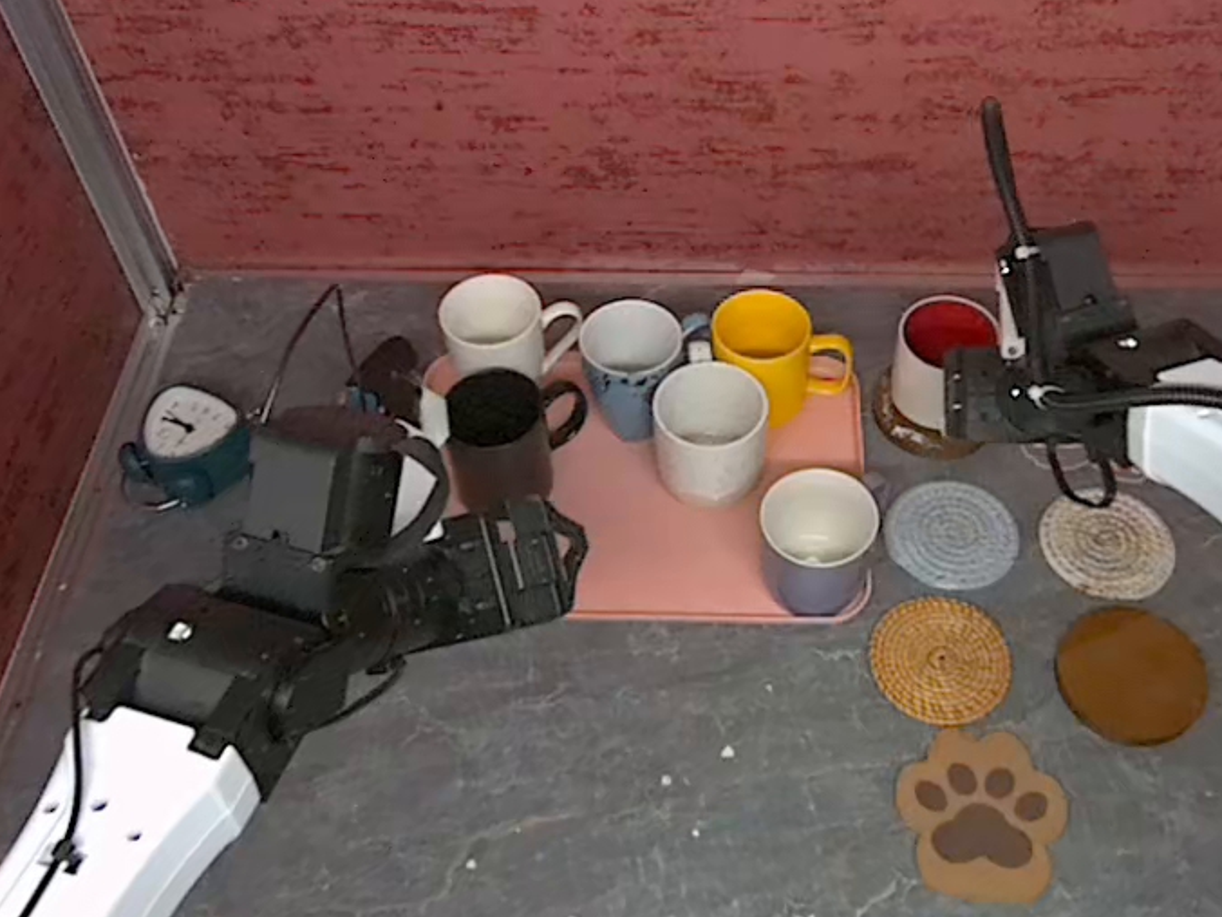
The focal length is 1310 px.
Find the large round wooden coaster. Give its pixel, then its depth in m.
(1130, 675), 0.989 m
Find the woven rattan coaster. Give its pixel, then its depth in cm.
(939, 661), 98.6 cm
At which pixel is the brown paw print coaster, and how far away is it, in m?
(984, 820), 0.908 m
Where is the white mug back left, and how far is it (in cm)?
(490, 319), 110.6 cm
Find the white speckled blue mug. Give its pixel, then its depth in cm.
(626, 340), 108.1 cm
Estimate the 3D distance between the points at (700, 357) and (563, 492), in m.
0.161
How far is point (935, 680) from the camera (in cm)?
97.7
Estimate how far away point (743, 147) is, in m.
1.146
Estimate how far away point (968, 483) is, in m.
1.081
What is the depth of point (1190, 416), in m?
0.662
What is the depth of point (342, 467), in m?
0.571
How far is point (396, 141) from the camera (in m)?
1.150
